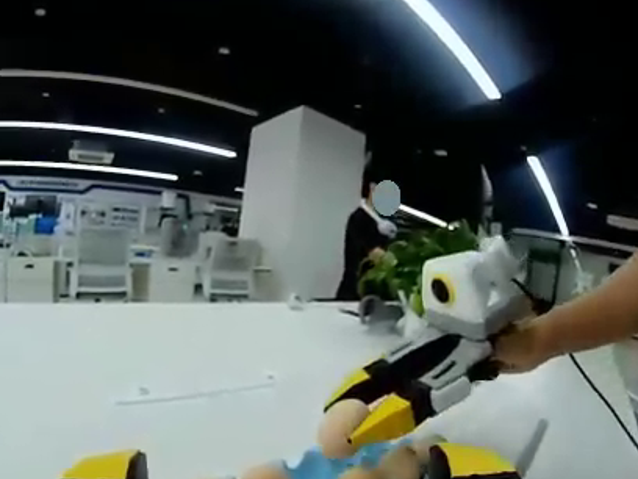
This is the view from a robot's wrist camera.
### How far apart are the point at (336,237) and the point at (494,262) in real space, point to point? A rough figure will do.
Best guess: 3.5 metres.

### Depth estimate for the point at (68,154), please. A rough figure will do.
4.8 metres or so.

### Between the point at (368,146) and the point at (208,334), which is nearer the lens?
The point at (208,334) is nearer the lens.

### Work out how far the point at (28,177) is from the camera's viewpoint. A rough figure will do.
Roughly 4.5 metres from the viewpoint.

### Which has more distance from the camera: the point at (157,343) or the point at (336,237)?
It's the point at (336,237).

